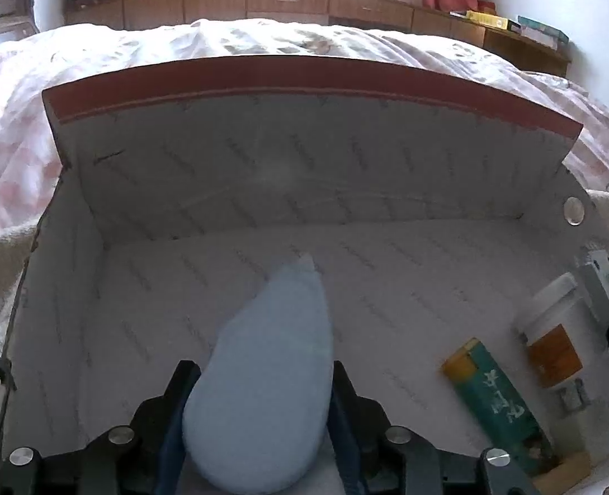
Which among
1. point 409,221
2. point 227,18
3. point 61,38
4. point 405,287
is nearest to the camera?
point 405,287

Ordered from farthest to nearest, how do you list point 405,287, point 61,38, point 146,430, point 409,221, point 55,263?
point 61,38 → point 409,221 → point 405,287 → point 55,263 → point 146,430

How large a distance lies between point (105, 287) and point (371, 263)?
0.130 metres

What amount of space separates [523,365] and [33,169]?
0.358 m

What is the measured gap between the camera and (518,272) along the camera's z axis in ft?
0.604

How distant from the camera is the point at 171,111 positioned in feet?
0.382

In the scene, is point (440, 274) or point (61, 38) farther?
point (61, 38)

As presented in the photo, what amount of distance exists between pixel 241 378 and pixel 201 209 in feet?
0.295

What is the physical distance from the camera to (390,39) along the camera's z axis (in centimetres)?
46.5

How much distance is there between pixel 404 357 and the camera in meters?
0.139

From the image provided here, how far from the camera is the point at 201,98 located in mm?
116

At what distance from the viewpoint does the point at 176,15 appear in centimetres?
170.2

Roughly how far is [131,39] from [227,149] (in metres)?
0.513

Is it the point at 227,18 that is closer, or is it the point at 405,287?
the point at 405,287

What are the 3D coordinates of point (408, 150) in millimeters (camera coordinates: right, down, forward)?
(51, -47, 157)

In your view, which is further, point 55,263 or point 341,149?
point 341,149

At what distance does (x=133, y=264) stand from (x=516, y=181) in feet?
0.741

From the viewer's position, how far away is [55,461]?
2.13 inches

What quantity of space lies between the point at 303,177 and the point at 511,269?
0.138 meters

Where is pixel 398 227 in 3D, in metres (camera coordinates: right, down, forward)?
(0.054, -0.012, 0.191)

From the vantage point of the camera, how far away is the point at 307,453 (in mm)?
81

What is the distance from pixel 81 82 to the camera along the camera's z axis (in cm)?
9.5

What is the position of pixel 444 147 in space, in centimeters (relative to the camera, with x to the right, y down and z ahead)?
(7.1, -5.1, 15.9)
